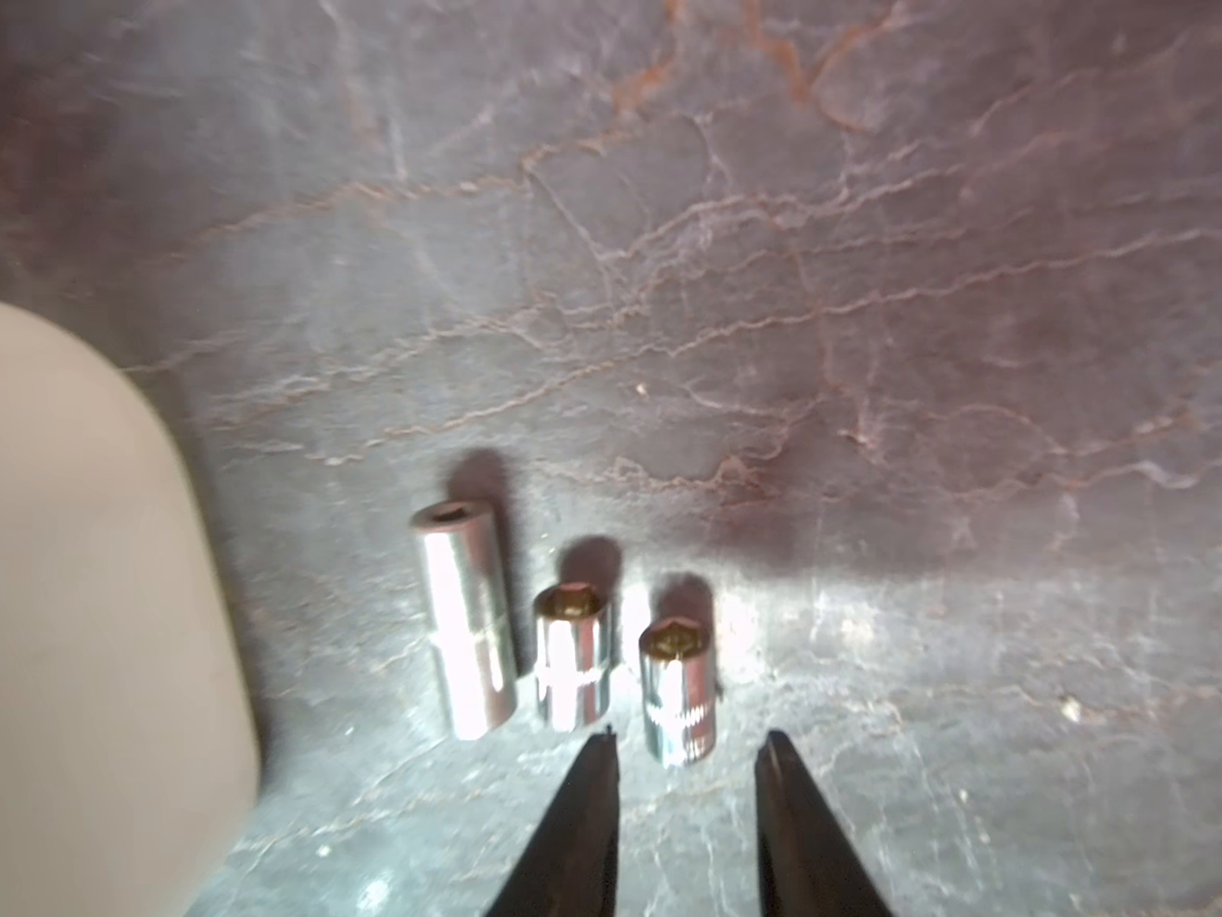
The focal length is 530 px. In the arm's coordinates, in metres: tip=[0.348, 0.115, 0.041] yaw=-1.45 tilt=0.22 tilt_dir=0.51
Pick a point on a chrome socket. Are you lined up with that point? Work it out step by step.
Chrome socket: pixel (454, 527)
Where the gripper would land: (690, 697)
Offset right in the image: about -0.048 m
Offset up in the image: about 0.034 m
Image right, in the arm's axes = (cos(yaw), sin(yaw)) = (cos(-1.45), sin(-1.45)) = (0.121, -0.993)
Image up, in the arm's axes = (-sin(yaw), cos(yaw)) = (0.993, 0.121)
Move = offset right * image right + offset up * image up = -0.048 * (0.121, -0.993) + 0.034 * (0.993, 0.121) = (0.028, 0.052) m
Goal = tip + move = (0.348, 0.115) + (0.028, 0.052) = (0.376, 0.167) m
Length of the move = sqrt(0.028^2 + 0.052^2) = 0.059 m
Lined up (within 0.02 m)? 0.059 >= 0.02, so no
